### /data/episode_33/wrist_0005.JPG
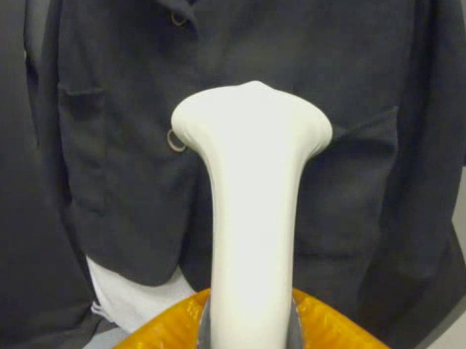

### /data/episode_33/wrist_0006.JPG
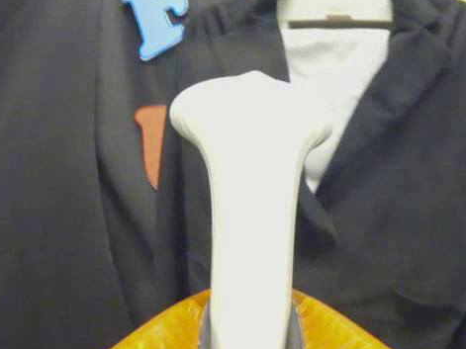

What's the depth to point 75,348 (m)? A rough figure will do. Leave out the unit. 0.86
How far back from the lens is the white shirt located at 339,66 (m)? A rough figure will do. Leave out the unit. 0.29
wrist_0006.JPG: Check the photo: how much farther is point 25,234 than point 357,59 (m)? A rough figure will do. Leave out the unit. 0.47
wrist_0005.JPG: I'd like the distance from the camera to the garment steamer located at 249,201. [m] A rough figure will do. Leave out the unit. 0.13
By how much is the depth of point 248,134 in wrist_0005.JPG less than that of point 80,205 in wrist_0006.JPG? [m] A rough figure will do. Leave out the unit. 0.77
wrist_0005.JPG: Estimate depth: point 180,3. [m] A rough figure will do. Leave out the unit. 0.24
